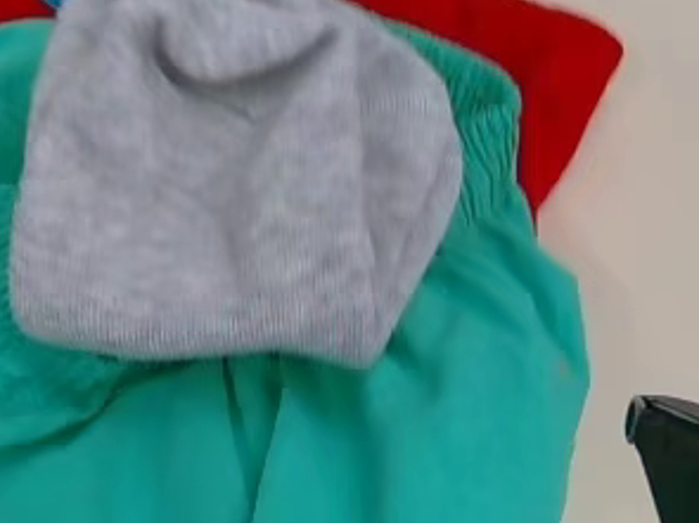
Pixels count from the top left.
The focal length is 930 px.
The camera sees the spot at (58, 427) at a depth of 217 mm.
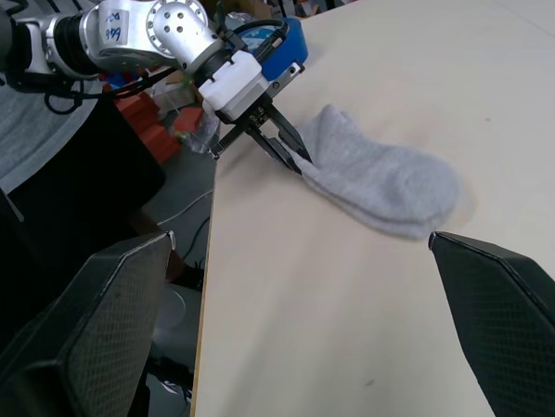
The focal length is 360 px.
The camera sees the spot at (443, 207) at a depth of 269 mm.
